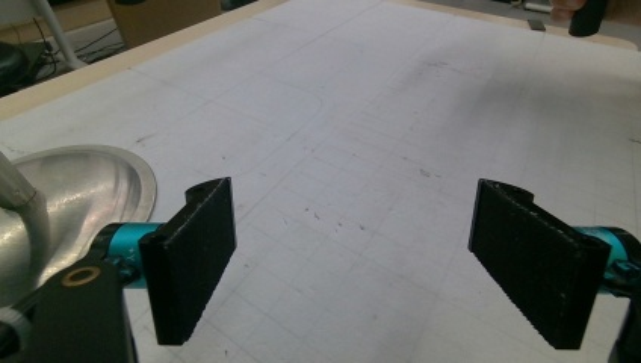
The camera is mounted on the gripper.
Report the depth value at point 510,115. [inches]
12.5 in.
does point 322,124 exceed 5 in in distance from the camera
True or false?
True.
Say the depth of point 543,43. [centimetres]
45.6 cm.
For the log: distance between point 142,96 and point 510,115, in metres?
0.365 m.
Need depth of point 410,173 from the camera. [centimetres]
25.4 cm.
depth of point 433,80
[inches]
14.4 in.
